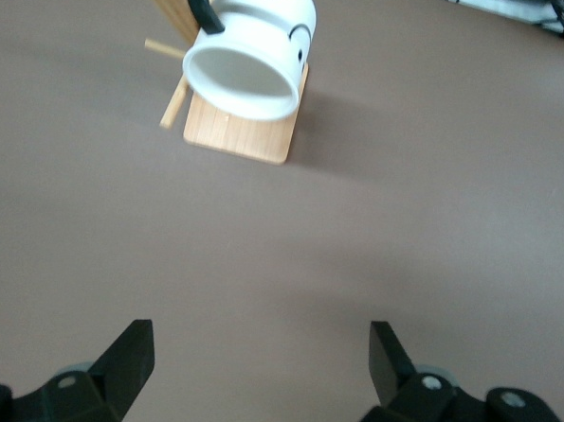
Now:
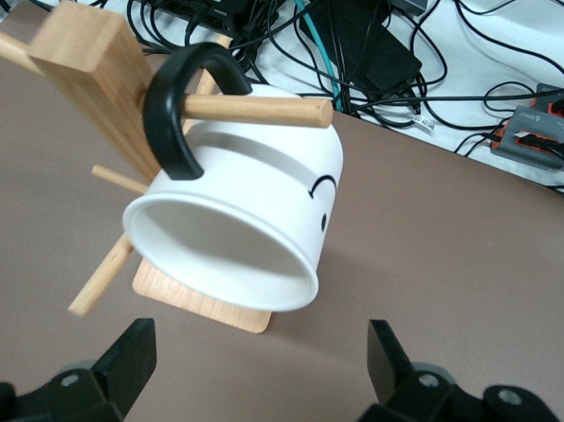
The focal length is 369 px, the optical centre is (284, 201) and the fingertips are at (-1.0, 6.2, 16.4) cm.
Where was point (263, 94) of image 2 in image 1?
out of view
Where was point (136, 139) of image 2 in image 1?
[183, 13]
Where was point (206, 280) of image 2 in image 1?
[235, 104]
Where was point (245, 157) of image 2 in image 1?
[248, 16]
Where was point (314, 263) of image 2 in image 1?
[297, 83]
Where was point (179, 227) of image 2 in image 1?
[215, 69]
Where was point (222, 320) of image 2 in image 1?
[252, 155]
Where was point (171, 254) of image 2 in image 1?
[212, 89]
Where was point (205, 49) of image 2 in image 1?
out of view
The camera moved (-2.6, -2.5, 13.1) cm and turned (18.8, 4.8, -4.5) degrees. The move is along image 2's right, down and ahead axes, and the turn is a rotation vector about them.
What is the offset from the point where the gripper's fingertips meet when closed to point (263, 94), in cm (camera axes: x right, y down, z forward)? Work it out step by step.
Match in image 1: out of view, so can't triangulate
Depth ≈ 17.9 cm
Right of the camera = (x - centre x) * depth / focal length = (263 - 284) * 17.9 / 369 = -1.0 cm
Down from the camera = (y - centre y) * depth / focal length = (94 - 201) * 17.9 / 369 = -5.2 cm
From the fingertips = (right, down, depth) - fingertips = (-1.0, -5.2, 17.9) - (-1.0, 6.2, 16.4) = (0.0, -11.4, 1.5) cm
Would closing now pinch that exact spot? no
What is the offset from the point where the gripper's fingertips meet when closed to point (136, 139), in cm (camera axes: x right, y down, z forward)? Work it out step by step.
Match in image 1: (183, 13)
Lens distortion: small, but there's too little parallax to triangulate reliably
Depth ≈ 16.2 cm
Right of the camera = (x - centre x) * depth / focal length = (136 - 284) * 16.2 / 369 = -6.5 cm
Down from the camera = (y - centre y) * depth / focal length = (139 - 201) * 16.2 / 369 = -2.7 cm
From the fingertips = (right, down, depth) - fingertips = (-6.5, -2.7, 16.2) - (-1.0, 6.2, 16.4) = (-5.5, -8.9, -0.2) cm
Would closing now pinch that exact spot? no
